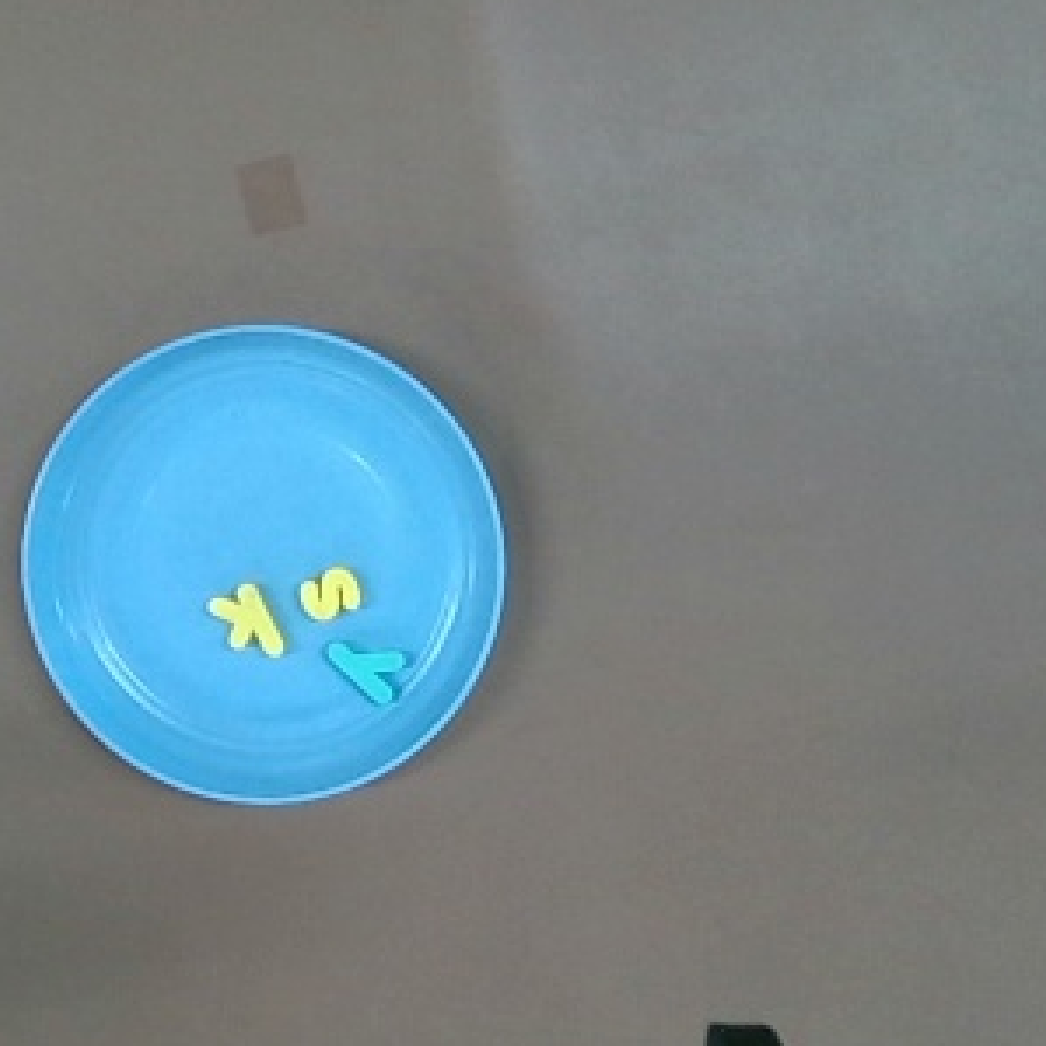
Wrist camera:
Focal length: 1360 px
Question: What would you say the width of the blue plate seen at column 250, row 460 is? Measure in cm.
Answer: about 19.7 cm

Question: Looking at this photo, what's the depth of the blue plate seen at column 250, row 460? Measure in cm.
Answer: about 56.9 cm

